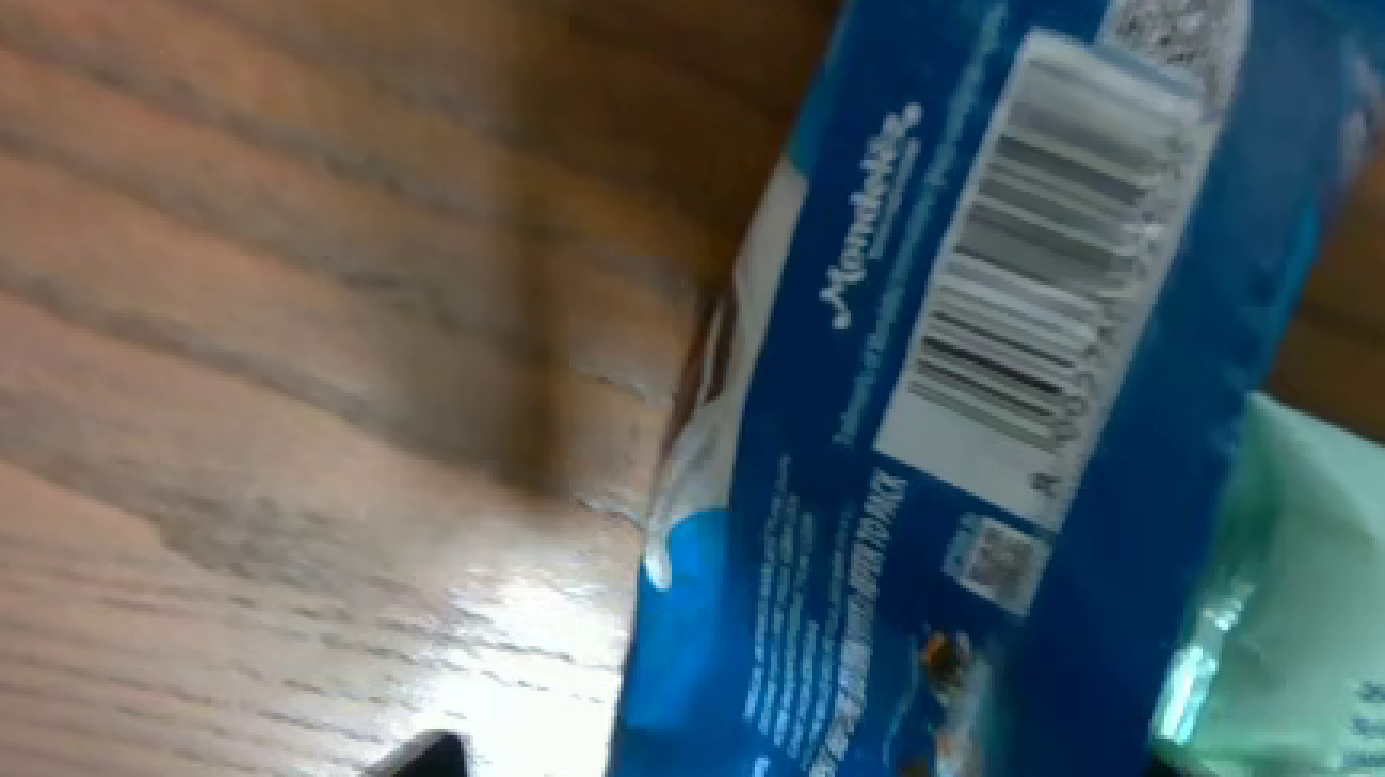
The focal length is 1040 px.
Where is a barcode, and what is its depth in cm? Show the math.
Location: (1082, 180)
Opposite edges: (962, 487), (1134, 59)
Span in pixels = sqrt((1134 - 962)**2 + (487 - 59)**2) = 461 px
Physical span ~ 3.7 cm
Distance from the camera = focal length * physical span / span in pixels = 1040 * 3.7 / 461 = 8.3 cm
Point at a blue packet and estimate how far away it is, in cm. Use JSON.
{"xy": [1098, 103], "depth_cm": 8.2}
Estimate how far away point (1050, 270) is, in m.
0.084
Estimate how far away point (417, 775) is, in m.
0.084
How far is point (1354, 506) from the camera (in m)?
0.095
